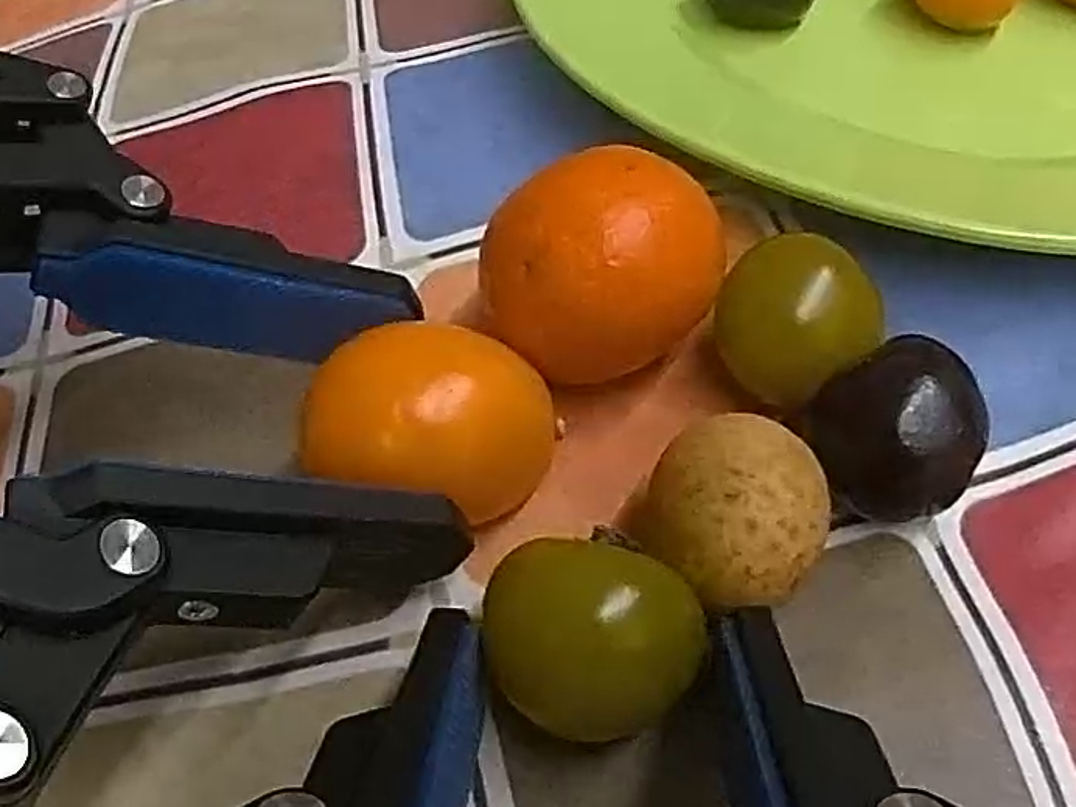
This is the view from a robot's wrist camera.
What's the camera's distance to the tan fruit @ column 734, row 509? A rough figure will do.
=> 5 in.
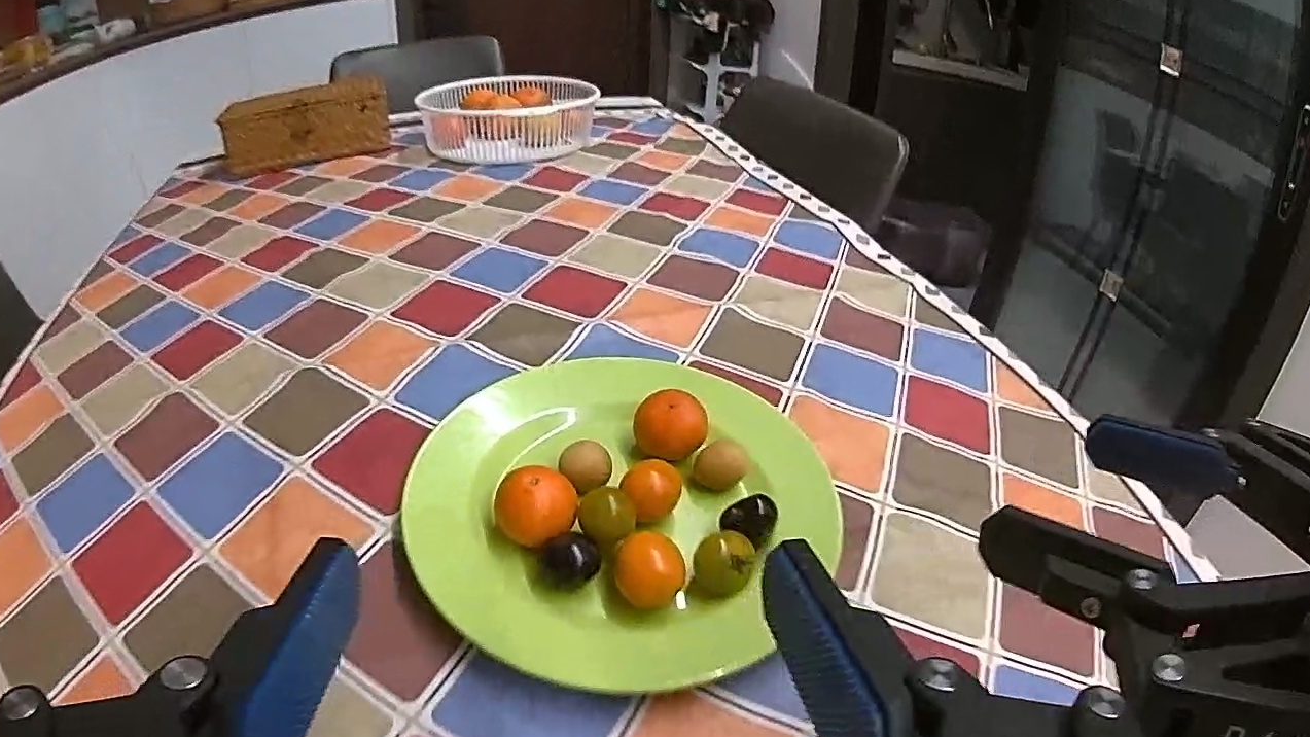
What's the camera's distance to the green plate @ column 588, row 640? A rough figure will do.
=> 10 in.
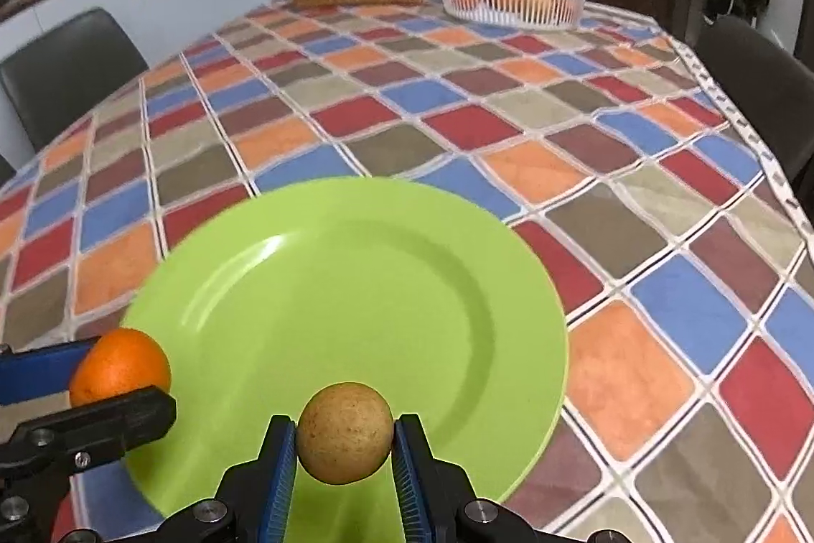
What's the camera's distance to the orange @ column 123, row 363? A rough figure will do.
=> 5 in.
